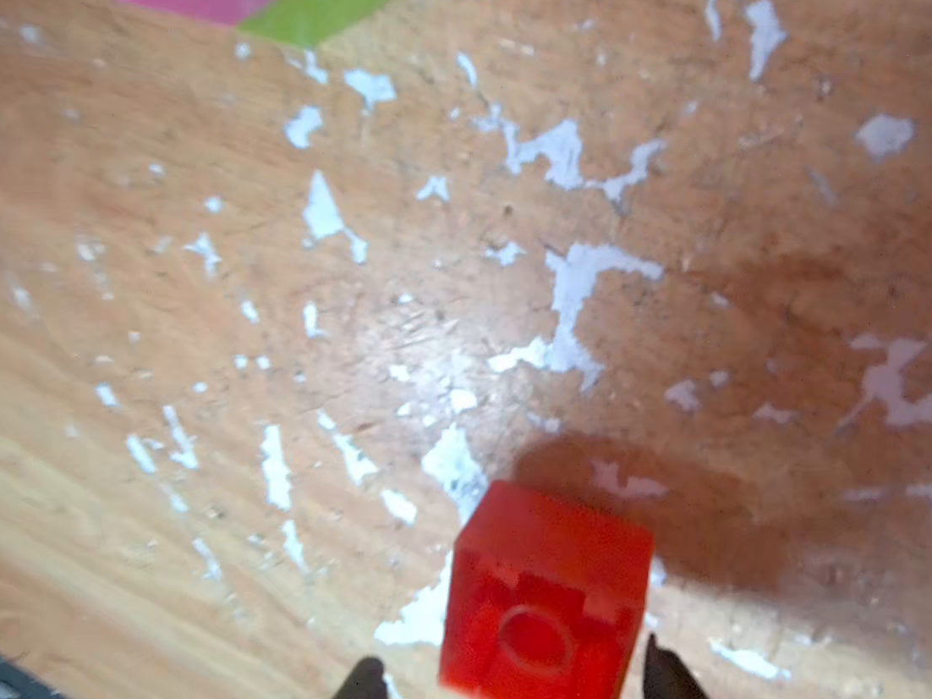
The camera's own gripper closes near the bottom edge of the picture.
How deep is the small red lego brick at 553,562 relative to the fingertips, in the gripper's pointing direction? 0.010 metres.
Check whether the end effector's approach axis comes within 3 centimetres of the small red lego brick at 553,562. Yes.
